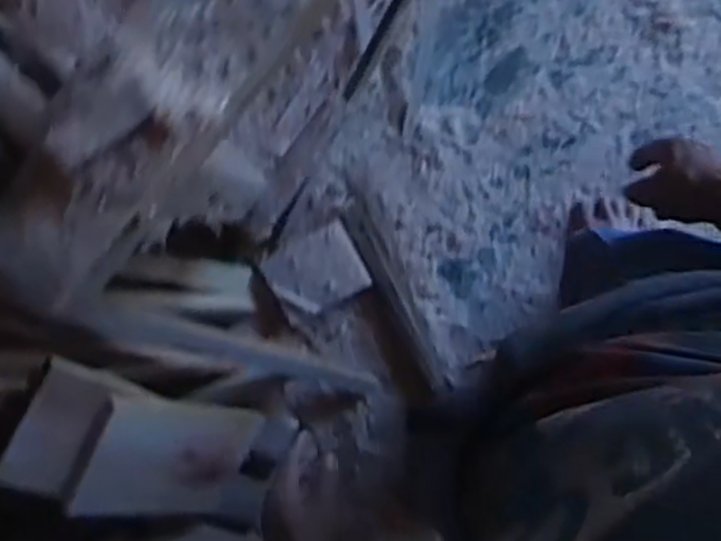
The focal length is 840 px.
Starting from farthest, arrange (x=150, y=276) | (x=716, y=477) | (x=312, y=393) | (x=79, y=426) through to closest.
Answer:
1. (x=312, y=393)
2. (x=150, y=276)
3. (x=79, y=426)
4. (x=716, y=477)

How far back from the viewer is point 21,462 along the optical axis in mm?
1199

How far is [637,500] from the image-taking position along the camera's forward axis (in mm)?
309

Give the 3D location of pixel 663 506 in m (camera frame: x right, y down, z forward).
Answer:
(0.105, 0.082, 0.299)

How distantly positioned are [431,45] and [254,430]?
71.3 cm

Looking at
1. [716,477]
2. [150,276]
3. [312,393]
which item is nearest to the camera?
[716,477]

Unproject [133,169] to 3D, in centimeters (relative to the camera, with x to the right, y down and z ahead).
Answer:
(-22.1, -9.9, 81.1)

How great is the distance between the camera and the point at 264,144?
1487mm

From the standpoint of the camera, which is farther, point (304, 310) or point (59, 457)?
point (304, 310)

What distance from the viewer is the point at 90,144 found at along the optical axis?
789 millimetres

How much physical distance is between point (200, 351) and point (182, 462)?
18.4 cm

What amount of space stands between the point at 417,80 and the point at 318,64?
0.175 metres

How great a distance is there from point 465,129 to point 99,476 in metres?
0.822

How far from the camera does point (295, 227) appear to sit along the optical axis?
4.725ft

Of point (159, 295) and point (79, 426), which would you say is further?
point (159, 295)

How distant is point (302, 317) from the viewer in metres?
1.445

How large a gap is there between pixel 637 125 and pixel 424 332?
0.487m

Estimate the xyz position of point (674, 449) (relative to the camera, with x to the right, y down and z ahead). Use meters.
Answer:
(0.118, 0.067, 0.322)

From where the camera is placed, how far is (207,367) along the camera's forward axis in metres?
1.379

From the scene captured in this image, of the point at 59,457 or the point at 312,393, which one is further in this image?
the point at 312,393

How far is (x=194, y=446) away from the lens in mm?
1374

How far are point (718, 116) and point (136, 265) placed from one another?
97.1cm

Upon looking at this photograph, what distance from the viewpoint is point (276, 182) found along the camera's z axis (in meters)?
1.234
